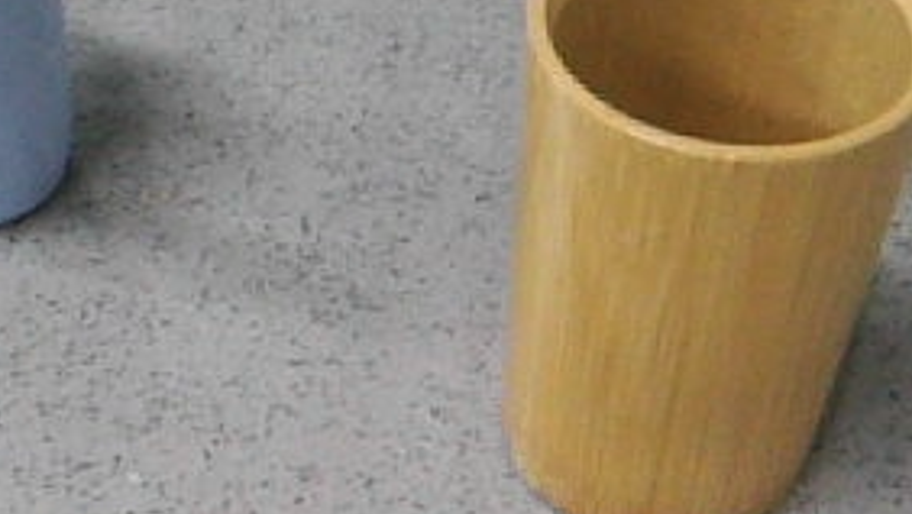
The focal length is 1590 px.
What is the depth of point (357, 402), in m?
0.43
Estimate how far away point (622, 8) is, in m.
0.34
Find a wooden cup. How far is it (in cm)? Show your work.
Position in the image: (738, 50)
Endpoints: (525, 155), (869, 278)
Size in the image = sqrt((869 - 525)^2 + (278 - 155)^2) = 365 px
True size: about 7.6 cm
Distance from the camera = focal length * true size / size in the image = 1590 * 7.6 / 365 = 33.1 cm
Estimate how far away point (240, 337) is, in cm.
44.1
